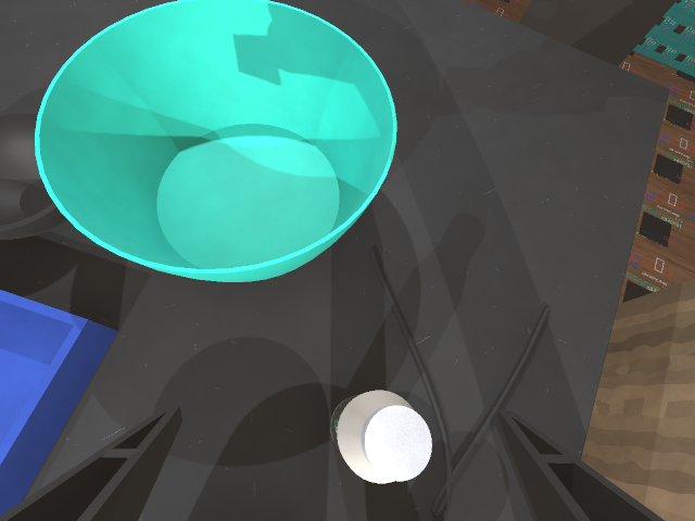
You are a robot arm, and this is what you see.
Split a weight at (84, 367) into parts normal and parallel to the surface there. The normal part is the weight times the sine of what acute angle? 0°
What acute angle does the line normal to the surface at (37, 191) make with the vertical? 0°
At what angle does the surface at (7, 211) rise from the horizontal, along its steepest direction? 35°
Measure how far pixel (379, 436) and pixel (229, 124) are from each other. 349 mm
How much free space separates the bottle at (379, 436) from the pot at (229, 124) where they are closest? 90 mm
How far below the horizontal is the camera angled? 68°
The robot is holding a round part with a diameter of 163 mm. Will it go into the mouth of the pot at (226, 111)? yes
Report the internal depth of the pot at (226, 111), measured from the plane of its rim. 110 mm
